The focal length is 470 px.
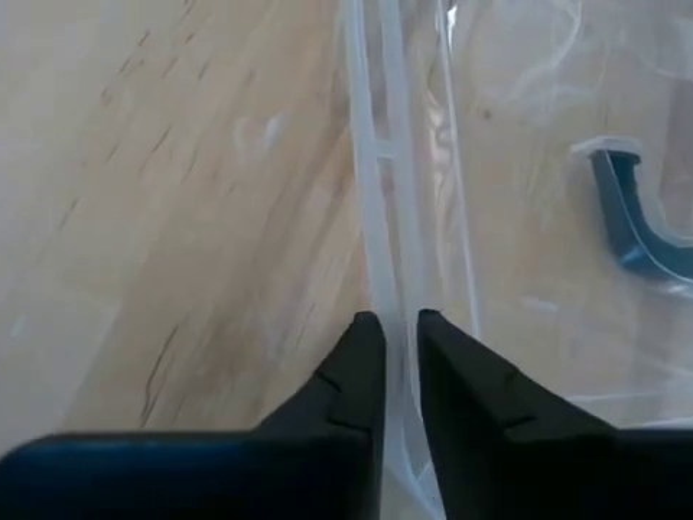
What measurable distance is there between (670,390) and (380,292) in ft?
0.278

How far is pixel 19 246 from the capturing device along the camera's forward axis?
3.44 inches

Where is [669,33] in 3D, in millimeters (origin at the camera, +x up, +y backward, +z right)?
(72, -147, 103)

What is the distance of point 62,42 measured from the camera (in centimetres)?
9.7

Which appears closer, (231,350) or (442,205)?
(231,350)

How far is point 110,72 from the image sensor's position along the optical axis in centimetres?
9.8

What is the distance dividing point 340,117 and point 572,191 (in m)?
0.067

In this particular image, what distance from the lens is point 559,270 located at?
0.121 meters

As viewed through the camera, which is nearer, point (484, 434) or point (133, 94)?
point (484, 434)

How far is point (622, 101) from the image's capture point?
0.138 m

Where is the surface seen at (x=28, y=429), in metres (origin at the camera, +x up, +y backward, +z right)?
(-0.030, -0.082, -0.056)

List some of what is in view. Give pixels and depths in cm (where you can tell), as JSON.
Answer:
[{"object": "clear lid", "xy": [585, 217]}, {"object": "dark latch handle", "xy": [654, 256], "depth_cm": 12.5}]

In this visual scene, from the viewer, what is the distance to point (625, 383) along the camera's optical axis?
0.120 meters

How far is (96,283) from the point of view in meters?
0.090

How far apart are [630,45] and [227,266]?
0.454 ft

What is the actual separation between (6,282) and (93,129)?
0.110ft

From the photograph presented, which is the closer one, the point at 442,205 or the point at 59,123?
the point at 59,123

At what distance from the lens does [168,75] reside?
0.332ft
